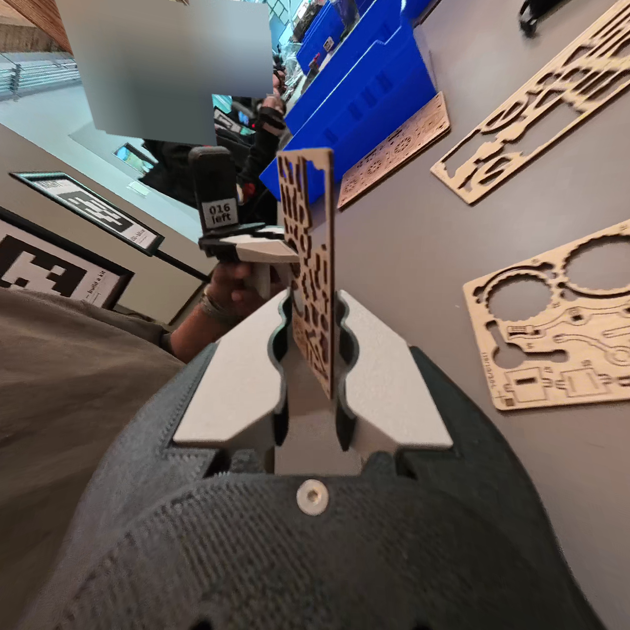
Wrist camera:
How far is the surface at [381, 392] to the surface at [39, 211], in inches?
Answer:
178.6 inches.
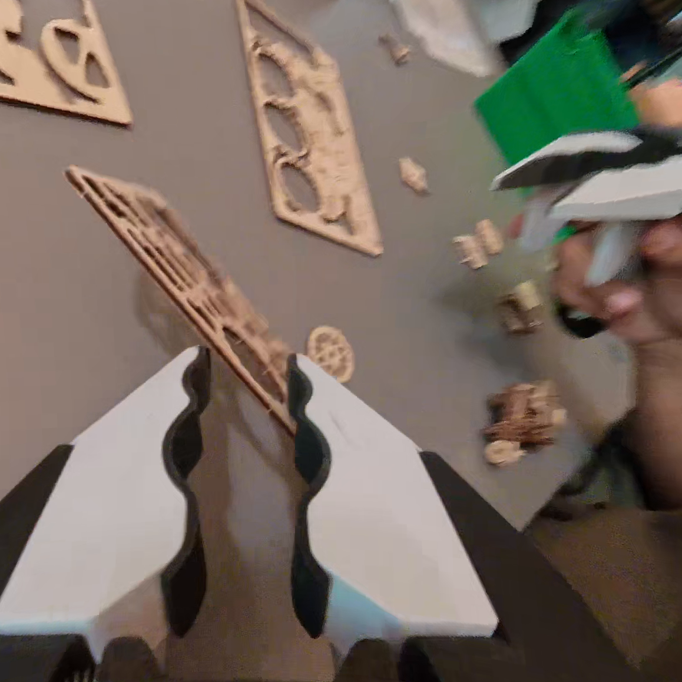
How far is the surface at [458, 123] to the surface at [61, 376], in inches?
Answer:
20.1 inches.
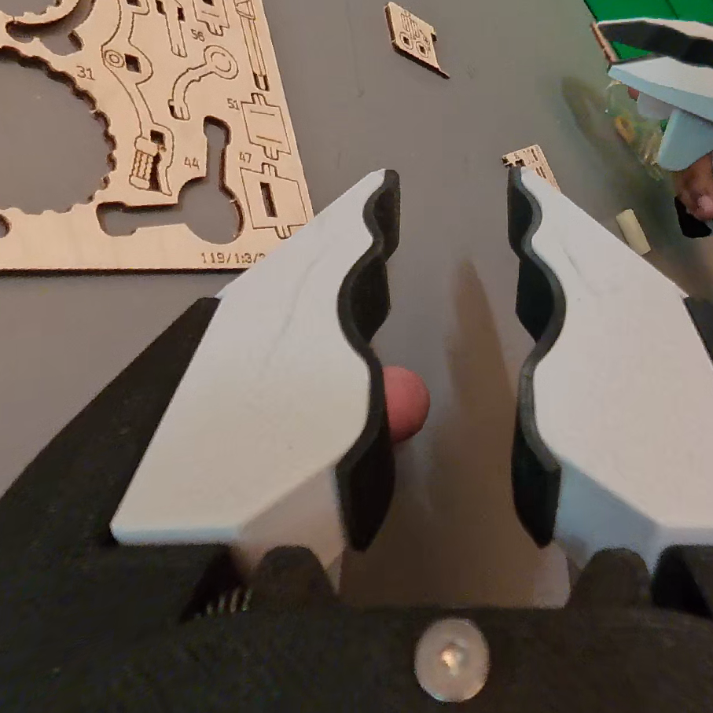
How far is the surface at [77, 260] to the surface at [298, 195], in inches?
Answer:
2.3 inches.
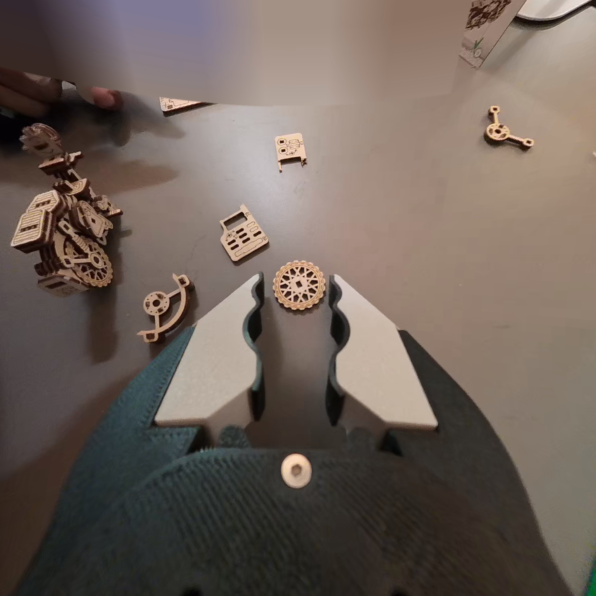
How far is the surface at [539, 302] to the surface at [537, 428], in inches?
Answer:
2.8 inches.
